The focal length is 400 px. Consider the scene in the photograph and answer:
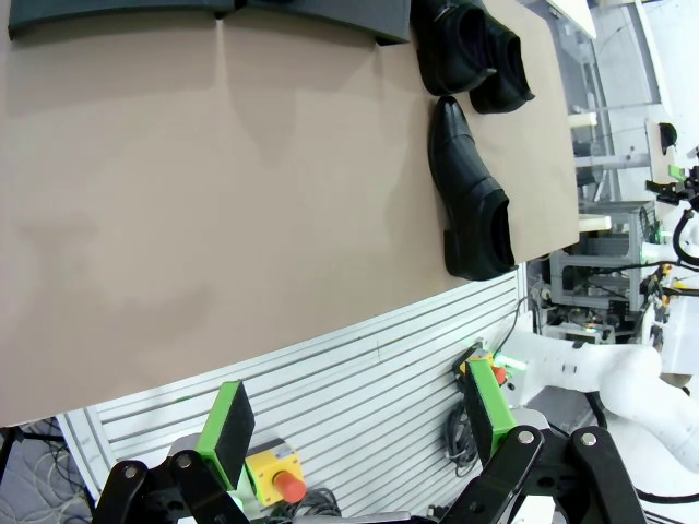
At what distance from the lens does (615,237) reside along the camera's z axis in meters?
2.277

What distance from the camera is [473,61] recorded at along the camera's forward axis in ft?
1.566

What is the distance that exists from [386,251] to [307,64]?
0.253 meters

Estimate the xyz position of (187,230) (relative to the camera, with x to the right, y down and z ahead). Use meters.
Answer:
(-0.157, -0.036, 0.358)

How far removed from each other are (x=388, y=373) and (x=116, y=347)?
50.6 centimetres

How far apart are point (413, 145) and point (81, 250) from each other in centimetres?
43.2

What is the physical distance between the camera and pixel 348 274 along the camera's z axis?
0.477m

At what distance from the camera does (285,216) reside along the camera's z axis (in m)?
0.422

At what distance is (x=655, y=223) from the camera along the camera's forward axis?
2.205 meters

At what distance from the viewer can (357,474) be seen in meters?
0.690

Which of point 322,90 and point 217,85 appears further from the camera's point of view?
point 322,90

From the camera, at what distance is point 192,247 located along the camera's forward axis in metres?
0.362

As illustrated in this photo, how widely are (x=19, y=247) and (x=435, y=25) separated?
0.568 meters

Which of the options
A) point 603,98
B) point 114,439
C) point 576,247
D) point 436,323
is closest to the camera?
point 114,439

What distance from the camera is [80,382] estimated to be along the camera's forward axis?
297mm

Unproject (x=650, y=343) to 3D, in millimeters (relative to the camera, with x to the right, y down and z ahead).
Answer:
(1863, 467, 1947)

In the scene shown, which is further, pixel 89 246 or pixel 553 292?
pixel 553 292

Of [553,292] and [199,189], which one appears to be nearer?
[199,189]

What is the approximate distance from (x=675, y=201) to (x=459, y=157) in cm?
50.3

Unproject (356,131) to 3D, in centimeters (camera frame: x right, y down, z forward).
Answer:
(0.7, -16.9, 47.2)

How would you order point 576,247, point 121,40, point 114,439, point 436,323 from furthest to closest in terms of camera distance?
point 576,247 > point 436,323 > point 114,439 > point 121,40

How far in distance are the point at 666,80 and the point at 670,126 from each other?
142.0 centimetres

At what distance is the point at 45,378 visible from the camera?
27.6 centimetres
